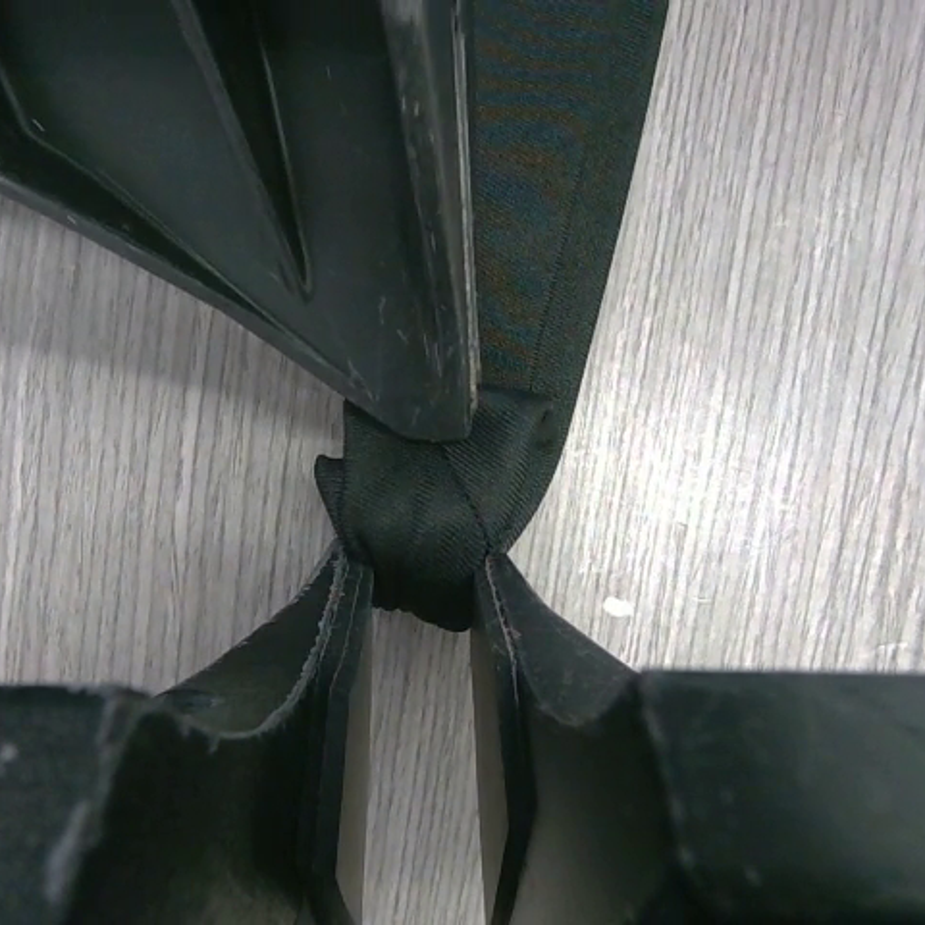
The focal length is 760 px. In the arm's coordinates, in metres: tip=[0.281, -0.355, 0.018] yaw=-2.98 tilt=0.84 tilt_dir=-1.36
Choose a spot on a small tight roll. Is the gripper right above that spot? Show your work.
Small tight roll: at (422, 523)
Where the gripper would land: (422, 559)
Error right in the picture ≈ 0.001 m
Error up in the picture ≈ 0.008 m
Picture right, in the arm's axes = (cos(yaw), sin(yaw)) = (cos(-2.98), sin(-2.98)) = (-0.987, -0.161)
Picture up, in the arm's axes = (-sin(yaw), cos(yaw)) = (0.161, -0.987)
Move = error right * picture right + error up * picture up = 0.001 * (-0.987, -0.161) + 0.008 * (0.161, -0.987) = (0.000, -0.008) m
New position = tip + move = (0.281, -0.355) + (0.000, -0.008) = (0.281, -0.363) m
Distance to move = sqrt(0.000^2 + (-0.008)^2) = 0.008 m
Lined up (within 0.02 m)? 0.008 < 0.02, so yes
